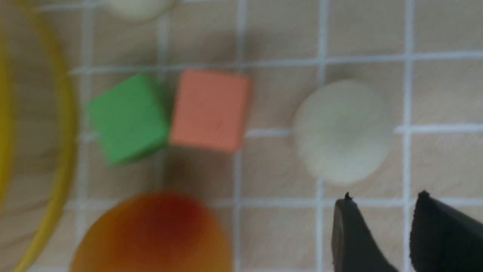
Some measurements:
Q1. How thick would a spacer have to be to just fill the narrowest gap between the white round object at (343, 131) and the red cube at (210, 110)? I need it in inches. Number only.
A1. 1.0

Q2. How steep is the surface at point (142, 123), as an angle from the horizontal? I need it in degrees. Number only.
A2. 4

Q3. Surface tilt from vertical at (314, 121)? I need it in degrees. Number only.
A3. 60

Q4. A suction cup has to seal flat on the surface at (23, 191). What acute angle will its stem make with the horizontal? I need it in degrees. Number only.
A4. 2

